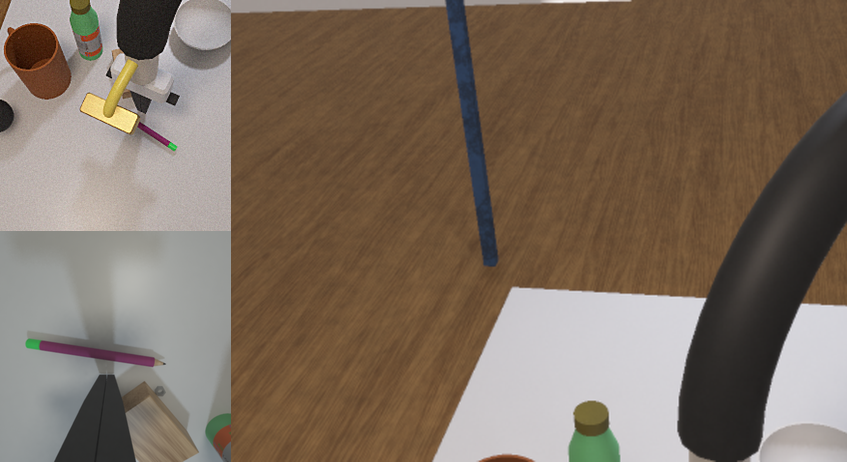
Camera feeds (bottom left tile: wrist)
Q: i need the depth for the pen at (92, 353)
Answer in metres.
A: Around 0.143 m.
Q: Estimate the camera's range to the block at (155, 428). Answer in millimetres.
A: Around 142 mm.
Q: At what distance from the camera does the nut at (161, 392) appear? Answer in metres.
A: Around 0.161 m.
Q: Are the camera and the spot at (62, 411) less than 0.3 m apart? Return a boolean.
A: True
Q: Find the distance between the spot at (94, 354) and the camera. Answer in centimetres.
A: Around 14.3 cm.
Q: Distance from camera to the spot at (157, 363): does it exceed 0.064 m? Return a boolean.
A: True
